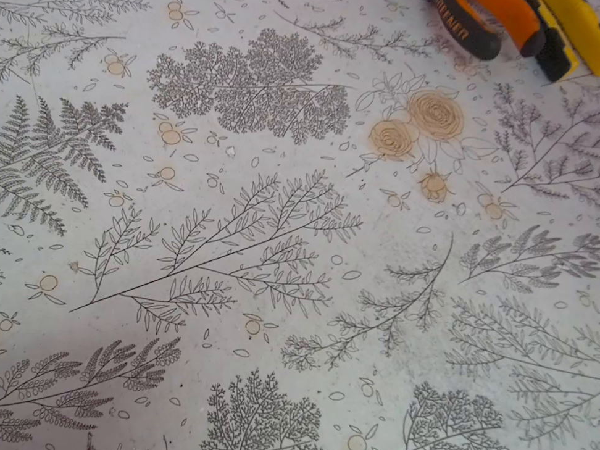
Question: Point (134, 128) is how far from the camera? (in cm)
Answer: Close to 24 cm.

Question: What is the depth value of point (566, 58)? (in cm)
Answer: Its depth is about 34 cm.

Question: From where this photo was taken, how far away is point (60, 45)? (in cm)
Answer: About 25 cm.

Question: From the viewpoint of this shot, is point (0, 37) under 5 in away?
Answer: no

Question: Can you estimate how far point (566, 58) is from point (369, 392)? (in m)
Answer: It comes to 0.26 m.

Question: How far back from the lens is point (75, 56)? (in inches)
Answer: Roughly 10 in.

